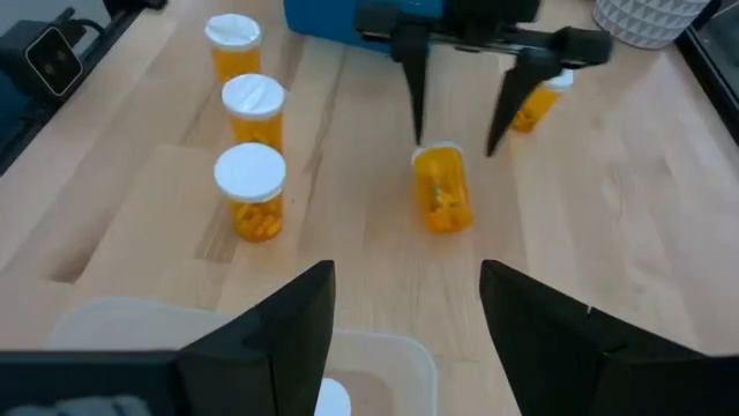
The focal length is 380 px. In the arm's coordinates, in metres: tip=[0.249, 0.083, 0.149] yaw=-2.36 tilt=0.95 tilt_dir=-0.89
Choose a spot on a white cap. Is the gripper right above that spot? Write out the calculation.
White cap: pixel (249, 171)
Where the gripper would land: (354, 377)
Error right in the image ≈ -0.076 m
Error up in the image ≈ 0.109 m
Image right, in the arm's axes = (cos(yaw), sin(yaw)) = (cos(-2.36), sin(-2.36)) = (-0.710, -0.704)
Image up, in the arm's axes = (-sin(yaw), cos(yaw)) = (0.704, -0.710)
Move = error right × image right + error up × image up = -0.076 × (-0.710, -0.704) + 0.109 × (0.704, -0.710) = (0.131, -0.024) m
Goal = tip + move = (0.249, 0.083) + (0.131, -0.024) = (0.380, 0.059) m
Length of the move = √(0.131² + (-0.024)²) = 0.133 m
Lined up (within 0.02 m)? 0.133 ≥ 0.02, so no
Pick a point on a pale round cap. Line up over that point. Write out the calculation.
Pale round cap: pixel (232, 29)
Where the gripper would land: (354, 377)
Error right in the image ≈ -0.116 m
Error up in the image ≈ 0.256 m
Image right, in the arm's axes = (cos(yaw), sin(yaw)) = (cos(-2.36), sin(-2.36)) = (-0.710, -0.704)
Image up, in the arm's axes = (-sin(yaw), cos(yaw)) = (0.704, -0.710)
Move = error right × image right + error up × image up = -0.116 × (-0.710, -0.704) + 0.256 × (0.704, -0.710) = (0.263, -0.100) m
Goal = tip + move = (0.249, 0.083) + (0.263, -0.100) = (0.512, -0.017) m
Length of the move = √(0.263² + (-0.100)²) = 0.281 m
Lined up to begin with (within 0.02 m)? 0.281 ≥ 0.02, so no
